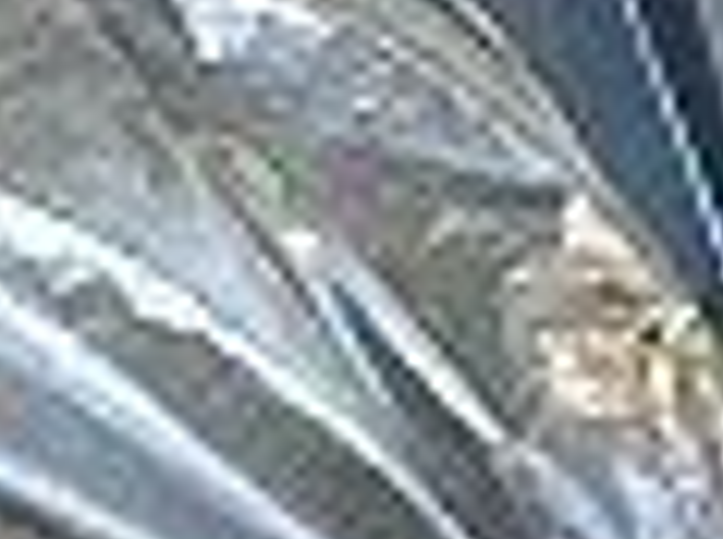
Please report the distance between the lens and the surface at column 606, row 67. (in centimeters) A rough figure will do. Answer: Around 55 centimeters
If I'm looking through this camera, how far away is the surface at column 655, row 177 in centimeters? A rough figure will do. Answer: Around 54 centimeters
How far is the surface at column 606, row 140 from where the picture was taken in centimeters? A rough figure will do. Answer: Around 54 centimeters
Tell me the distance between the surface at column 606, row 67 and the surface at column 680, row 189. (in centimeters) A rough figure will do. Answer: Around 7 centimeters
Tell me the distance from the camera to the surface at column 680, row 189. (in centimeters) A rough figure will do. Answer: Around 54 centimeters
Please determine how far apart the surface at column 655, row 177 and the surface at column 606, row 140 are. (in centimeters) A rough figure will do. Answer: Around 3 centimeters
